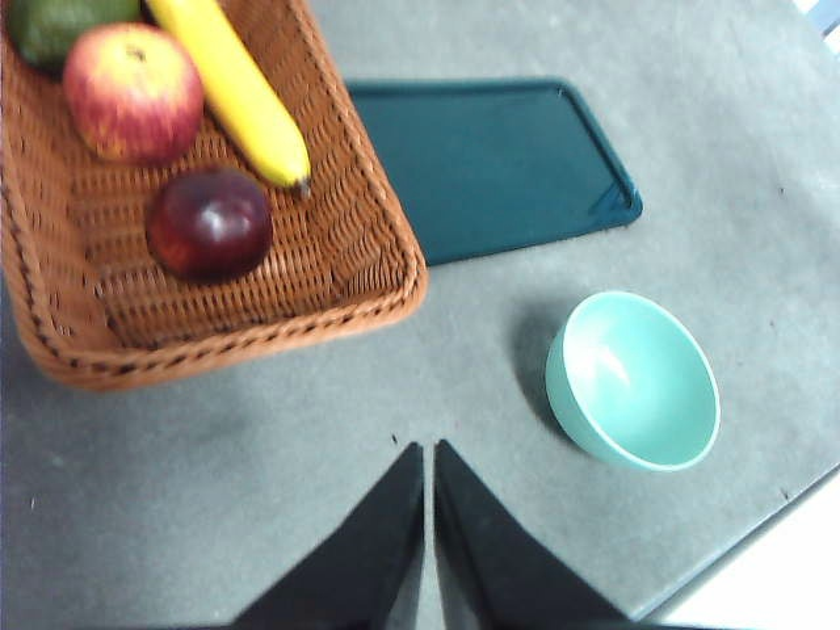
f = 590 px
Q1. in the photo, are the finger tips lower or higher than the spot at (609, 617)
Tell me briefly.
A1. The finger tips are higher in the photo.

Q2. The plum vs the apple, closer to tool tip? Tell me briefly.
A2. the plum

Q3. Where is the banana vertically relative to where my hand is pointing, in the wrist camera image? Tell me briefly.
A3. I'd say 0.075m up.

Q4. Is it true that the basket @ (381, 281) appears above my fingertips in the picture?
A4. Yes.

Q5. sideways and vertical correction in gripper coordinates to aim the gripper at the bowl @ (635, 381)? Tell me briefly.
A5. The gripper should go 0.152m right and 0.130m down.

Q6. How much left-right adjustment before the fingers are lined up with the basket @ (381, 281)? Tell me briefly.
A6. Looks like 0.029m left.

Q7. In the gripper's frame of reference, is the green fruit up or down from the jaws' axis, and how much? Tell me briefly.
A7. 0.107m up relative to the gripper axis.

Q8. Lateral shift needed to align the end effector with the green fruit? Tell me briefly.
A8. 0.200m left.

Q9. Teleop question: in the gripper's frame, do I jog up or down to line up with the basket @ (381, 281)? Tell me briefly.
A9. The gripper should go down.

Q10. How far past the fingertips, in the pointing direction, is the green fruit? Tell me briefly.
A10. About 0.250m along the axis.

